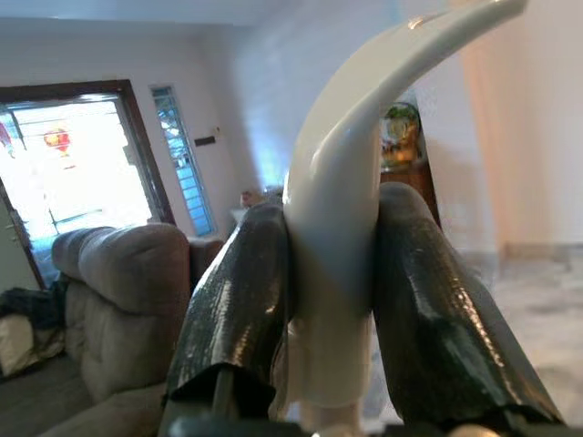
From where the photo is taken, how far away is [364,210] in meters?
0.074

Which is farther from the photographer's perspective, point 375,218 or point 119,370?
point 119,370

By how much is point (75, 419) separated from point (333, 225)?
1062mm

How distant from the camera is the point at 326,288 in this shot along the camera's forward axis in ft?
0.263

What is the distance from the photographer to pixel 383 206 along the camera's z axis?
79mm

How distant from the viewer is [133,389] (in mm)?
895

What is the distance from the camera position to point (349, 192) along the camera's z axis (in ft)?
0.236

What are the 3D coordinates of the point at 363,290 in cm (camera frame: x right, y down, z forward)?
(1.6, 1.7, 8.1)

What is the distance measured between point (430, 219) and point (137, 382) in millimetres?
996

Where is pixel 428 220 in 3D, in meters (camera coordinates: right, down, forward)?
(0.027, 0.001, 0.074)

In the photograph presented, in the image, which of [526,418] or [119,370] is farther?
[119,370]

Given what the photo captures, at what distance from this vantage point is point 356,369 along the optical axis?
0.095 m

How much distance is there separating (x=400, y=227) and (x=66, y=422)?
108.4 centimetres

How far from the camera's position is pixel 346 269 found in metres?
0.078

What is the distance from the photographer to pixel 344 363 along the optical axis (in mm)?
92

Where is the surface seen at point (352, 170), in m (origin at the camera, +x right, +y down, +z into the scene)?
(0.012, -0.008, 0.071)

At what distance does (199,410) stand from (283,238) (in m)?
0.042

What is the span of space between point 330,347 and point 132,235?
0.919 m

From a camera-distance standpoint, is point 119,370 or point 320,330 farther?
point 119,370

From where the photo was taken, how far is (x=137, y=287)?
889 mm

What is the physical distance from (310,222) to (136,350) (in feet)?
3.135
